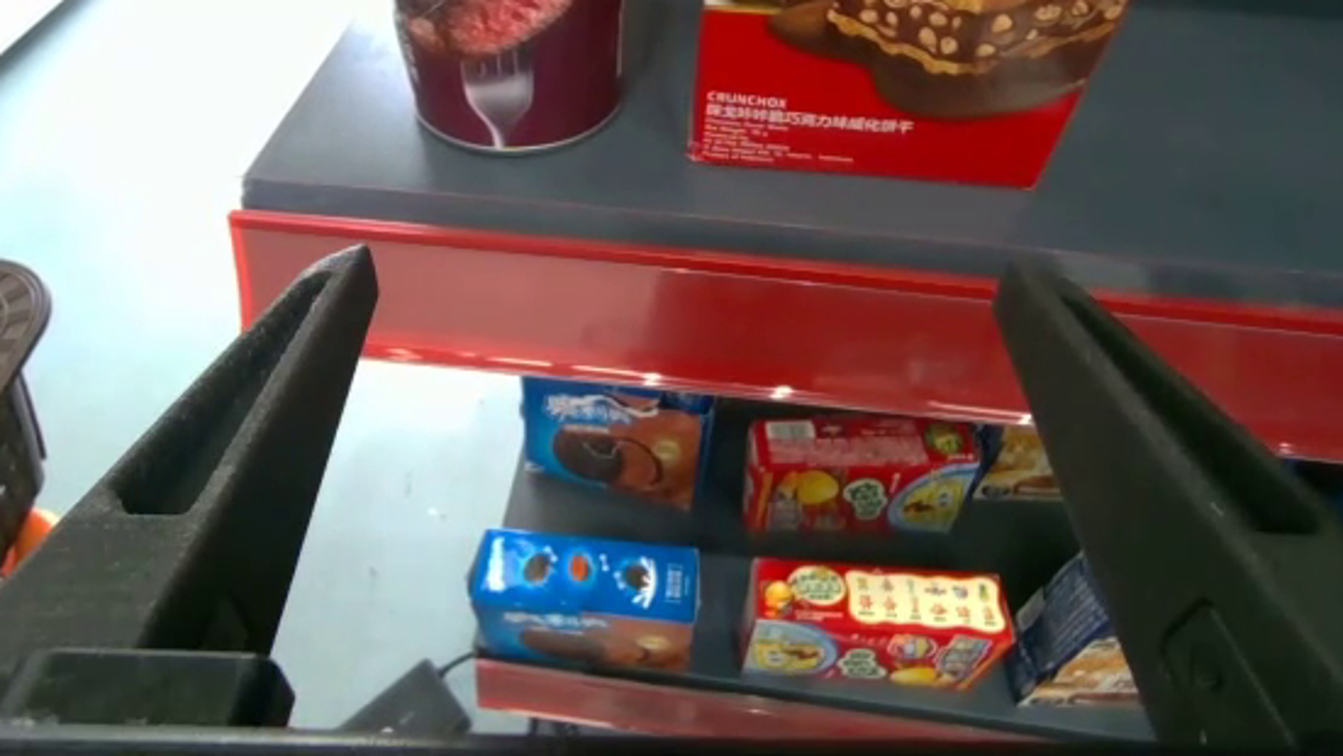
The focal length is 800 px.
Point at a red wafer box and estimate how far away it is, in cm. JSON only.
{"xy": [856, 623], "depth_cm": 45.9}
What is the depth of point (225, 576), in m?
0.08
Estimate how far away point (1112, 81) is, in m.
0.26
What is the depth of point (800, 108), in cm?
21.1
